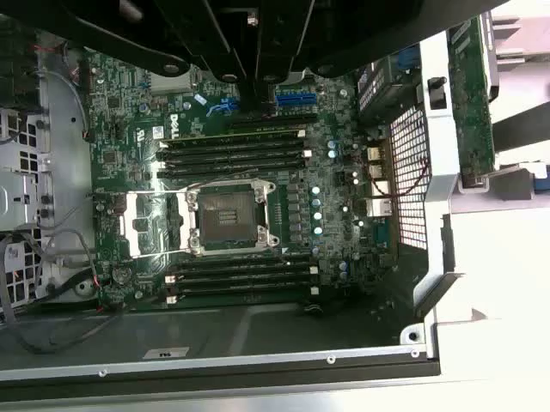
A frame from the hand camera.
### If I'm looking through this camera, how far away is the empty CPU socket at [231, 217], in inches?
13.8 inches

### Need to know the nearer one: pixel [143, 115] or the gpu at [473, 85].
The gpu at [473, 85]

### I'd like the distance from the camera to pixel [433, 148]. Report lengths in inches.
7.9 inches

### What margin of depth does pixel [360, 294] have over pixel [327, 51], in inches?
9.9 inches

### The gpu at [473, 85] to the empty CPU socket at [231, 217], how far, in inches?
10.2 inches

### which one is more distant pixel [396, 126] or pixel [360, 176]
Pixel [360, 176]

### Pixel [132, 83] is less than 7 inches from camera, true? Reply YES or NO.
NO

